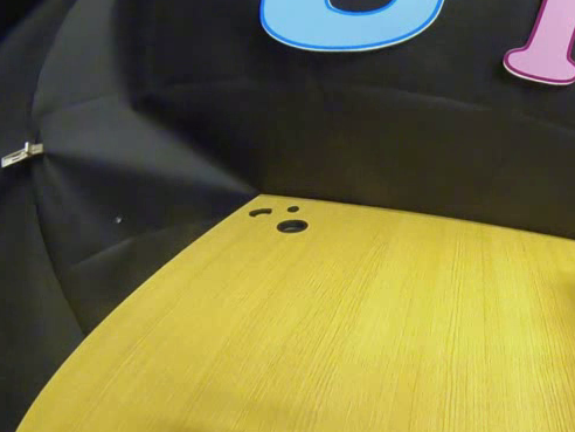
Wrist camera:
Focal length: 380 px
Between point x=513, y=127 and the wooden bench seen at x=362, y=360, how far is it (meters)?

0.461m

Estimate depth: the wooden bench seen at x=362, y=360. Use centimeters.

35.5cm

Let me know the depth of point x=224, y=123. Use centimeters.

70.9cm

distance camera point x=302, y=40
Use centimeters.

56.1cm

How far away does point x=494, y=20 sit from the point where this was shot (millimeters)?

441mm

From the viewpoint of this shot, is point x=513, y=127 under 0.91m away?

yes

